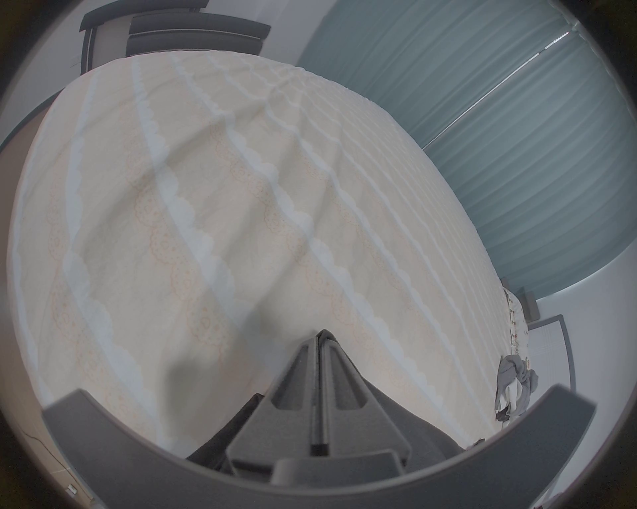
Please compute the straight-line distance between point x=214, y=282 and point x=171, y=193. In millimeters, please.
Approximately 71 mm
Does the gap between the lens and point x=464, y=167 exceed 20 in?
Yes
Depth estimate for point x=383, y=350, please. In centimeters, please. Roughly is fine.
Approximately 13 cm
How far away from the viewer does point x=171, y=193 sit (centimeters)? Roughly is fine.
Approximately 9 cm
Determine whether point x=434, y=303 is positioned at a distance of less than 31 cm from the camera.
Yes
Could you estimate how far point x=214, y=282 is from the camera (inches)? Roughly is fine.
Approximately 4 in
